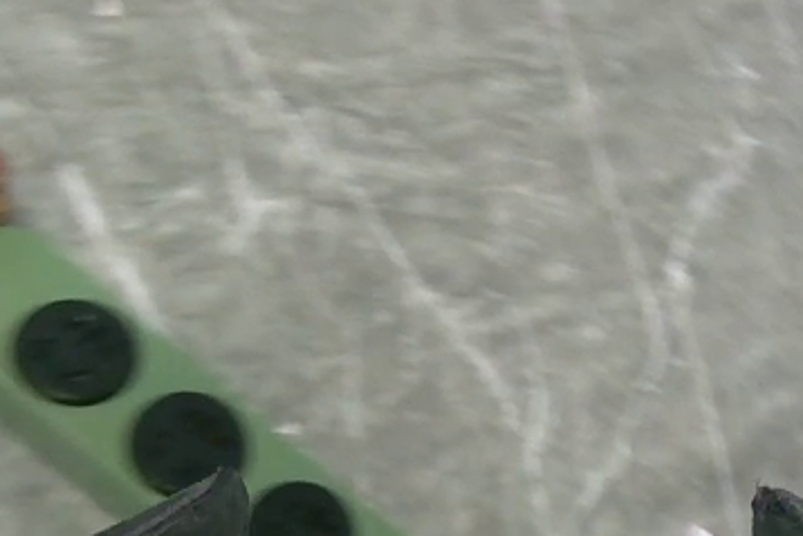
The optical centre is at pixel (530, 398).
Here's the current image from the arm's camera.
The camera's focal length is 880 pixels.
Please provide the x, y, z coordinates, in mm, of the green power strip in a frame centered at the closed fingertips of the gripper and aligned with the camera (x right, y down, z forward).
[-153, -42, 117]
